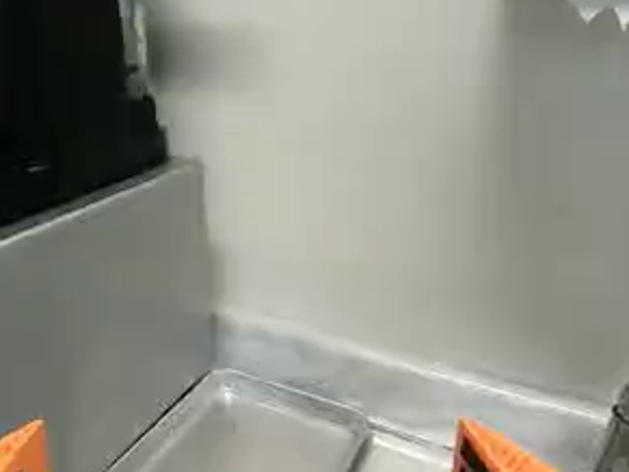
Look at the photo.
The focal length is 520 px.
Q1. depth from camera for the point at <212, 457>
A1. The distance from the camera to the point at <212, 457> is 22.9 inches.

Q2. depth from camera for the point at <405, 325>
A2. The distance from the camera to the point at <405, 325> is 25.6 inches.

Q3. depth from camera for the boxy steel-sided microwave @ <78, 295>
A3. The distance from the camera to the boxy steel-sided microwave @ <78, 295> is 17.5 inches.

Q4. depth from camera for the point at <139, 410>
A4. The distance from the camera to the point at <139, 410> is 22.1 inches.

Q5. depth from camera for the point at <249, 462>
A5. The distance from the camera to the point at <249, 462> is 22.9 inches.

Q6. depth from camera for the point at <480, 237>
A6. The distance from the camera to the point at <480, 237> is 23.1 inches.

